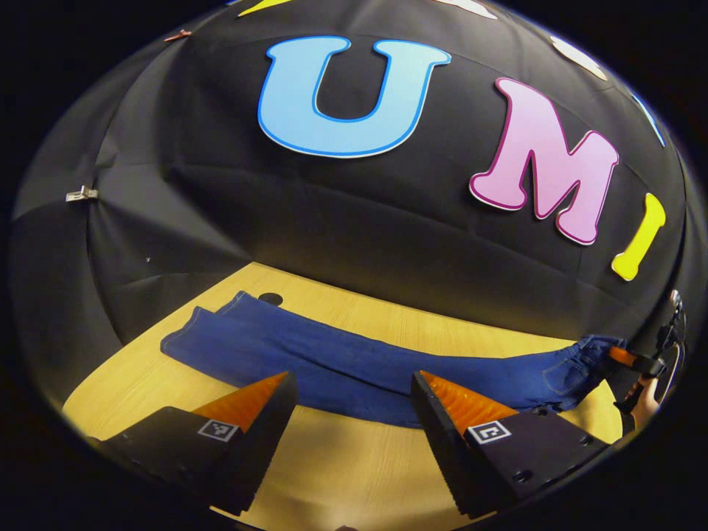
Depth comparison of the spot at pixel x=189, y=276 and the jeans near x=329, y=361: the farther is the spot at pixel x=189, y=276.
The camera sees the dark round port near x=271, y=299 at a depth of 52.9 cm.
The range from the camera to the cuffs near x=196, y=335 is 34.2 cm.
Looking through the camera, the spot at pixel x=376, y=193 is about 40.3 cm away.
